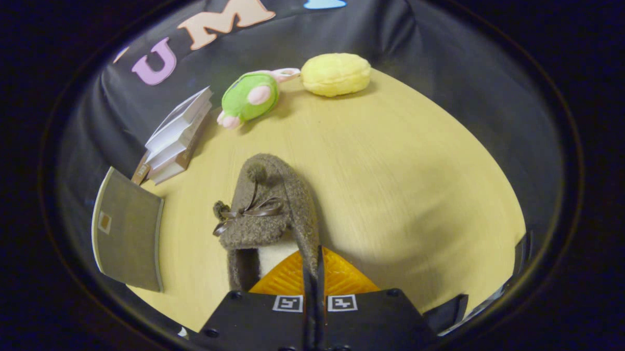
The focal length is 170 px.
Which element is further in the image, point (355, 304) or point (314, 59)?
point (314, 59)

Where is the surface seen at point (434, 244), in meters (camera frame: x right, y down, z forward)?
(0.133, 0.084, 0.135)

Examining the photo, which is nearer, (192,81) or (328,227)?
(328,227)

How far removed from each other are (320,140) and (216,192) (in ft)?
0.674

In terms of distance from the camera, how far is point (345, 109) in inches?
12.41

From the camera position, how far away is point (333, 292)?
7.8 cm

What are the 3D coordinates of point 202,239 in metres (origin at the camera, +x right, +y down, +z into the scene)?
(-0.179, 0.116, 0.216)

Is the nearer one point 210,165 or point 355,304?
point 355,304

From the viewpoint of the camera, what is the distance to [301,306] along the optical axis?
5.9 centimetres

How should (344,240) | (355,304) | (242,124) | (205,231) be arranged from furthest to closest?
(242,124), (205,231), (344,240), (355,304)

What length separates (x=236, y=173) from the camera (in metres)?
0.277

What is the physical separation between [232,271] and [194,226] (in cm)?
17.3

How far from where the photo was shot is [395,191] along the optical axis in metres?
0.188

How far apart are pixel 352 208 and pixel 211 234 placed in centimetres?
21.4

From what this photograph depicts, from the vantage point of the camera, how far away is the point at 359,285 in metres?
0.082

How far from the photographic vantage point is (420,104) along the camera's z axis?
0.927 feet

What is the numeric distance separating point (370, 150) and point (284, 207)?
0.536 ft

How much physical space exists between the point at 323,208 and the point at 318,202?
0.036 ft

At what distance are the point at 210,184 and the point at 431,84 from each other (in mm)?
989

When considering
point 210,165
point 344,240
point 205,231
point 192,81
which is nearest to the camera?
point 344,240

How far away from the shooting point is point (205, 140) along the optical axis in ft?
1.281

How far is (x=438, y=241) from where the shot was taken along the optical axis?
0.446ft

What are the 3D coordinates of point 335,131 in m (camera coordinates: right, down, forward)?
(0.038, -0.086, 0.281)
